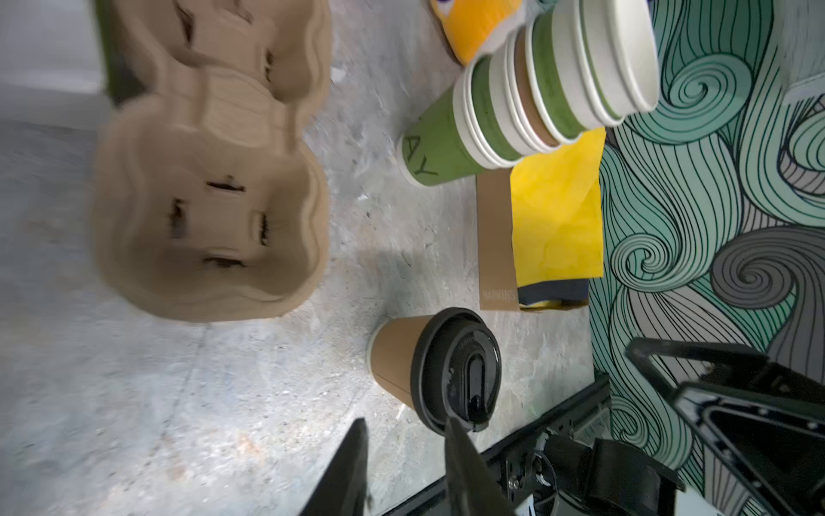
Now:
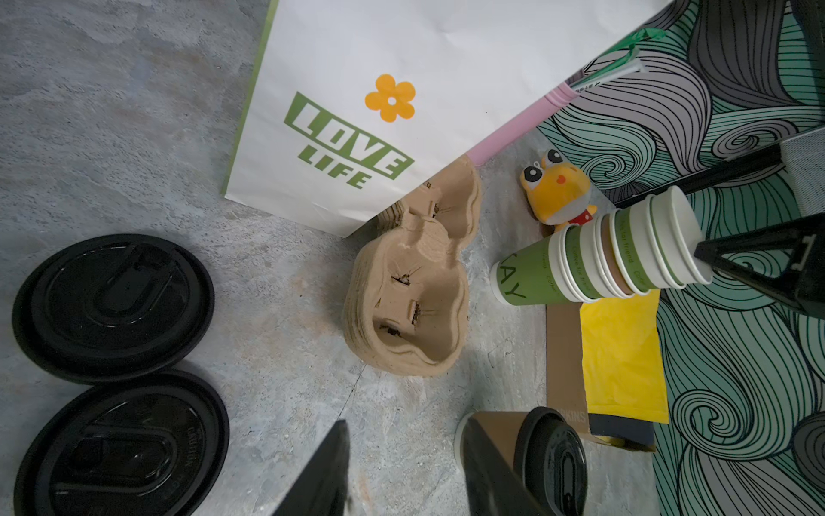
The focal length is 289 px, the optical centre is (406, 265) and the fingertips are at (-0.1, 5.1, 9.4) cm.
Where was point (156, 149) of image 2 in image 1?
out of view
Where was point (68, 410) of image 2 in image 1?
out of view
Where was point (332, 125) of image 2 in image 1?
out of view
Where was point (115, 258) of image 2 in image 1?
out of view
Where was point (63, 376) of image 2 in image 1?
out of view
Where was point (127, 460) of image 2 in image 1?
out of view
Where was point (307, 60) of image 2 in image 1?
out of view
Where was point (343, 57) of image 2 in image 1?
out of view
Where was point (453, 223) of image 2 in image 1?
[293, 76]
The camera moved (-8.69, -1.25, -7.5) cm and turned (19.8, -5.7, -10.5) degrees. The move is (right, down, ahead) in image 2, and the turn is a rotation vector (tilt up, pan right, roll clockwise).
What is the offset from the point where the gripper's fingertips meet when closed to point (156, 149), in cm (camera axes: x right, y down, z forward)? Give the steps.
Same point in image 1: out of view, so can't triangulate
Estimated depth ~ 21.9 cm
Right of the camera ~ -18.9 cm
Down from the camera ~ -8.3 cm
From the fingertips = (right, down, depth) - fingertips = (-18.9, -8.3, 21.9) - (-0.1, 5.1, 9.4) = (-18.8, -13.4, 12.5) cm
Between the fingers? no
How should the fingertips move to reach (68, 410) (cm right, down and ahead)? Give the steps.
Same point in image 1: out of view, so can't triangulate
Estimated depth ~ 15.3 cm
Right of the camera ~ -18.0 cm
Down from the camera ~ 7.2 cm
From the fingertips = (right, down, depth) - fingertips = (-18.0, 7.2, 15.3) - (-0.1, 5.1, 9.4) = (-17.9, 2.1, 5.9) cm
Between the fingers? no
